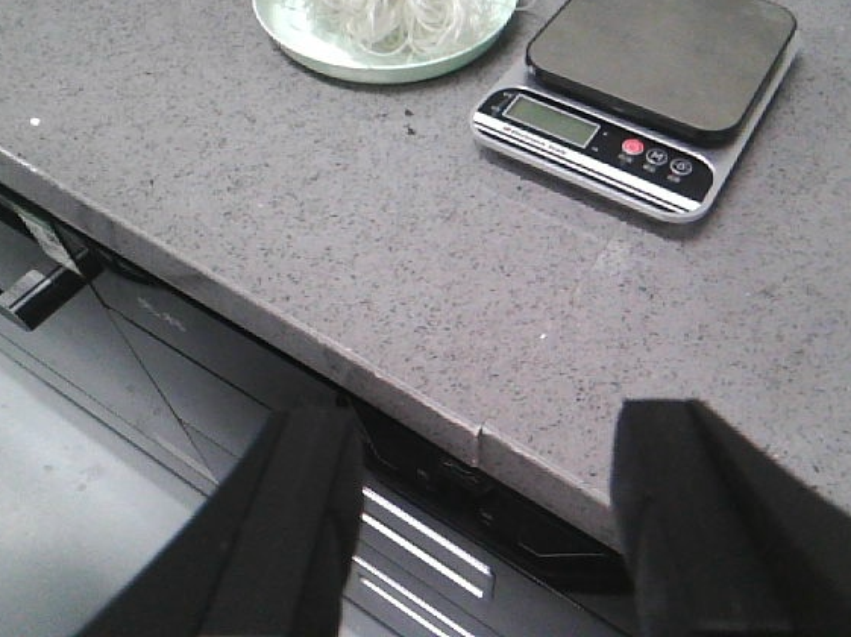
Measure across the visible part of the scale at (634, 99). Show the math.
True span: about 14.1 cm
Opposite edges: (536, 35), (754, 127)
Span in pixels = sqrt((754 - 536)^2 + (127 - 35)^2) = 237 px
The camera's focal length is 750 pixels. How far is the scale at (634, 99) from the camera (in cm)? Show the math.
Distance from the camera = focal length * true span / span in pixels = 750 * 14.1 / 237 = 44.6 cm
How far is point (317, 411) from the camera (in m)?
0.117
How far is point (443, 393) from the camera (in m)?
0.349
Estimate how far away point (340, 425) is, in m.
0.114
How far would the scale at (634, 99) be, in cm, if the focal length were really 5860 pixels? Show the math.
Distance from the camera = focal length * true span / span in pixels = 5860 * 14.1 / 237 = 348.6 cm
